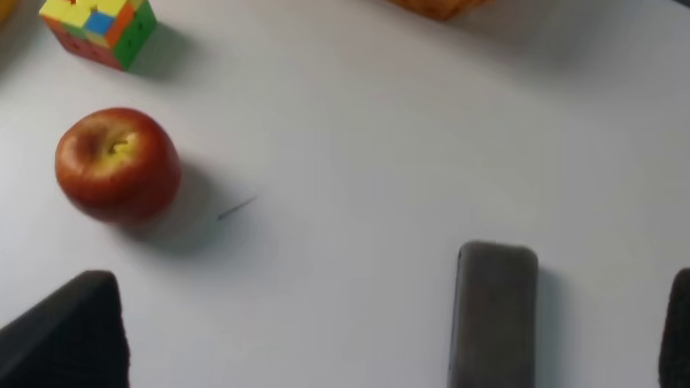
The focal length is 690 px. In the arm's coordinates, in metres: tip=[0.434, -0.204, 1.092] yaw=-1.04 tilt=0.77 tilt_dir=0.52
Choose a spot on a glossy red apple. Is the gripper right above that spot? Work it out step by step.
Glossy red apple: pixel (117, 163)
Spot straight below the gripper: (368, 368)
Gap right in the image ≈ -0.160 m
Gap up in the image ≈ 0.123 m
Image right, in the arm's axes = (cos(yaw), sin(yaw)) = (cos(-1.04), sin(-1.04)) = (0.506, -0.862)
Image up, in the arm's axes = (-sin(yaw), cos(yaw)) = (0.862, 0.506)
Move = gap right · image right + gap up · image up = -0.160 · (0.506, -0.862) + 0.123 · (0.862, 0.506) = (0.025, 0.200) m
New position = tip + move = (0.434, -0.204) + (0.025, 0.200) = (0.459, -0.004) m
Length of the move = √(0.025² + 0.200²) = 0.202 m
Lined up (within 0.02 m)? 0.202 ≥ 0.02, so no
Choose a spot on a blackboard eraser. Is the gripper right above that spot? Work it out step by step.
Blackboard eraser: pixel (495, 310)
Spot straight below the gripper: (368, 368)
Gap right in the image ≈ 0.082 m
Gap up in the image ≈ 0.034 m
Image right, in the arm's axes = (cos(yaw), sin(yaw)) = (cos(-1.04), sin(-1.04)) = (0.506, -0.862)
Image up, in the arm's axes = (-sin(yaw), cos(yaw)) = (0.862, 0.506)
Move = gap right · image right + gap up · image up = 0.082 · (0.506, -0.862) + 0.034 · (0.862, 0.506) = (0.071, -0.053) m
New position = tip + move = (0.434, -0.204) + (0.071, -0.053) = (0.505, -0.257) m
Length of the move = √(0.071² + (-0.053)²) = 0.089 m
Lined up (within 0.02 m)? 0.089 ≥ 0.02, so no
